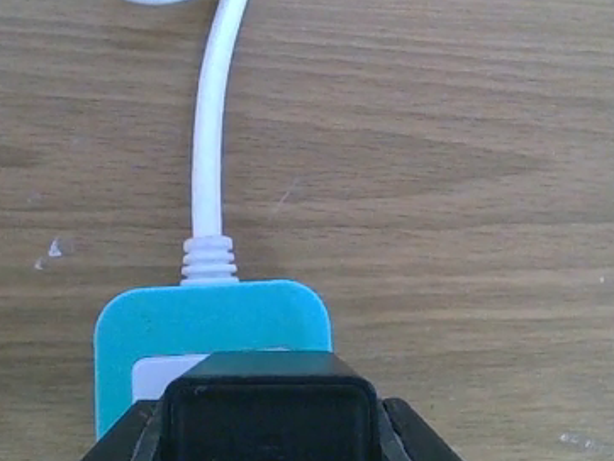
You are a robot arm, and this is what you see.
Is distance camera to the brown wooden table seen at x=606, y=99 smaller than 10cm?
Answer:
No
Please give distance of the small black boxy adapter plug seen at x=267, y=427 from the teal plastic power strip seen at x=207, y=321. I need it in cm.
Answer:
Somewhere around 5.4cm.
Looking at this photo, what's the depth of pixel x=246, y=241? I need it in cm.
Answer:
It's 17.1cm away.
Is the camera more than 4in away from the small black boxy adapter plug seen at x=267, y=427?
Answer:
No
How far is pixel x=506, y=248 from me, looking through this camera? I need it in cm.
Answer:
18.3cm from the camera.
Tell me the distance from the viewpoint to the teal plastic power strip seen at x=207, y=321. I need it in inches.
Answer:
Looks like 5.1in.
